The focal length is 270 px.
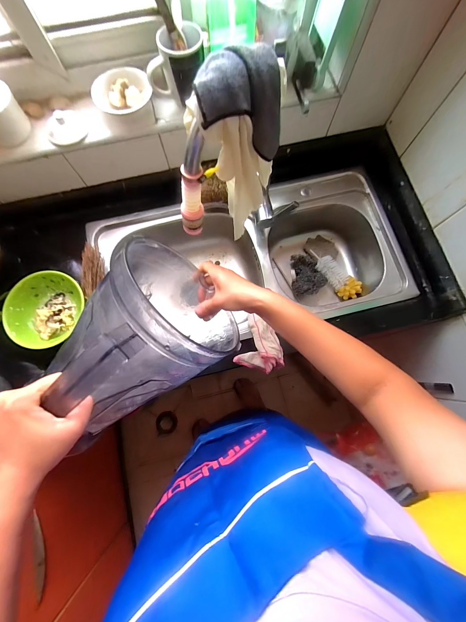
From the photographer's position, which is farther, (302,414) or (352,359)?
(302,414)

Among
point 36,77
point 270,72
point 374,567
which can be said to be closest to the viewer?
point 374,567

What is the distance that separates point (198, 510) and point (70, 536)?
2.599ft

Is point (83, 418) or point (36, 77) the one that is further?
point (36, 77)

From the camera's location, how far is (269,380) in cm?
130.3

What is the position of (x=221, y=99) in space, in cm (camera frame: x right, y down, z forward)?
(-1.4, -24.1, 30.4)

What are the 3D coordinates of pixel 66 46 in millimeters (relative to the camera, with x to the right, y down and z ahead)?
(-307, -488, 493)

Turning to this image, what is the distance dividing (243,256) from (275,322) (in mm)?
406

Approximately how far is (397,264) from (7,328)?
0.90 meters

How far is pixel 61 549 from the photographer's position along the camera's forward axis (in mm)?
737

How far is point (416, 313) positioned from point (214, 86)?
61.7cm

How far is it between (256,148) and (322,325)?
10.62 inches

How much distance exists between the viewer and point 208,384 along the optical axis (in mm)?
1322

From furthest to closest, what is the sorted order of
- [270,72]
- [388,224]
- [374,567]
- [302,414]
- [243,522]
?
1. [302,414]
2. [388,224]
3. [270,72]
4. [243,522]
5. [374,567]

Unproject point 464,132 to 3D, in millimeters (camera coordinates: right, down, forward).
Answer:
(417, -321, 481)

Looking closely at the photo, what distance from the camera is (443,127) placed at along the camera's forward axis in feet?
1.71

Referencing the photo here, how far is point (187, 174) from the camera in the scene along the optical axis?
379 mm

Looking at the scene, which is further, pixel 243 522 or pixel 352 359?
pixel 352 359

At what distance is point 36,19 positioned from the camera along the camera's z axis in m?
0.45

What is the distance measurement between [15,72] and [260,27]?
457 mm

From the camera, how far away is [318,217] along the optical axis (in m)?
0.79

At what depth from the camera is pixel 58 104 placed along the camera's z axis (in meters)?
0.56

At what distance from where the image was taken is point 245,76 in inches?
12.05
